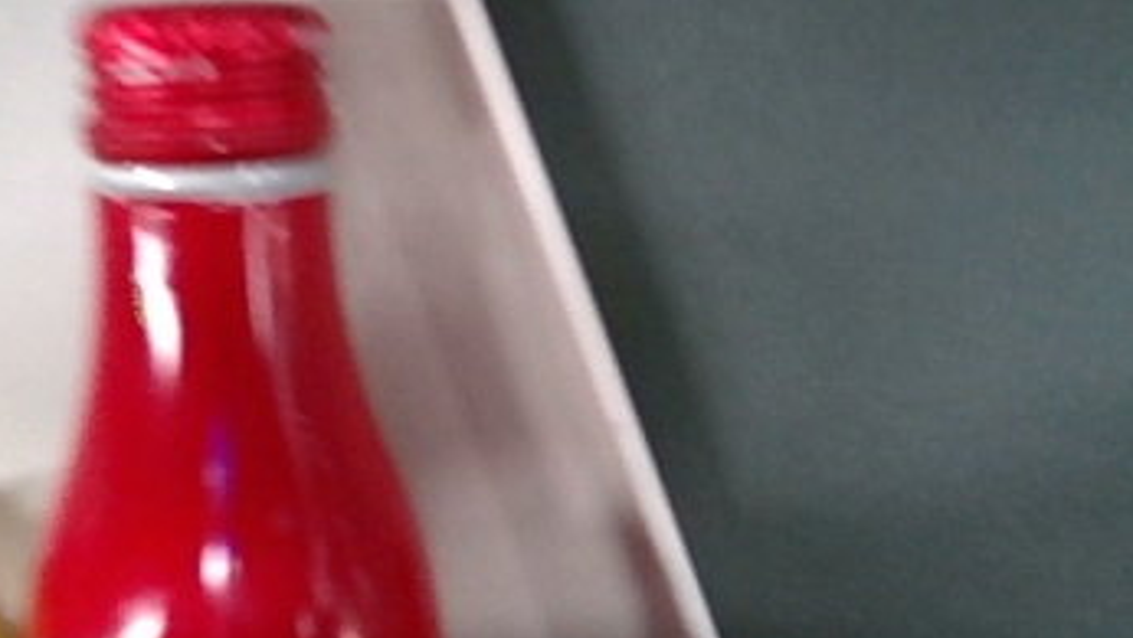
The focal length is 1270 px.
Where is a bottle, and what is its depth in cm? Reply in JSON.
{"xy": [234, 629], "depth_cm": 14.6}
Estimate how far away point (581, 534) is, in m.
0.186
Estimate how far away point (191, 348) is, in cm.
14.6
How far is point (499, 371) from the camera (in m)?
0.185
